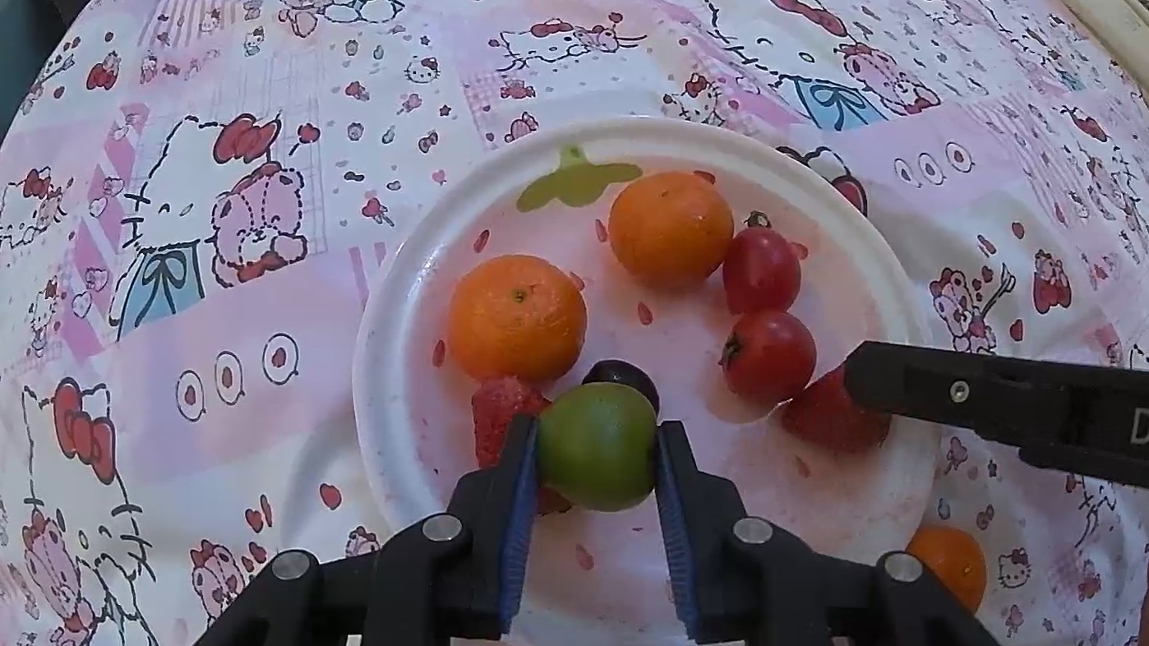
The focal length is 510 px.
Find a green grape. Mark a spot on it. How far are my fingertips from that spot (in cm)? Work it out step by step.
Where the fingertips would meet: pixel (593, 437), depth ~ 13.1 cm
Green grape: pixel (597, 465), depth ~ 10.7 cm
Ahead = object depth - fingertip depth = 10.7 - 13.1 = -2.4 cm
Right of the fingertips ~ 0.1 cm
Down from the fingertips ~ 0.0 cm
Distance = sqrt(ahead**2 + right**2 + down**2) = sqrt((-2.4)**2 + 0.1**2 + 0.0**2) = 2.4 cm
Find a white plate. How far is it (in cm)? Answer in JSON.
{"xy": [830, 502], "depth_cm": 15.0}
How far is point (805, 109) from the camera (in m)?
0.216
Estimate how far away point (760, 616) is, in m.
0.060
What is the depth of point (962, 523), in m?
0.143
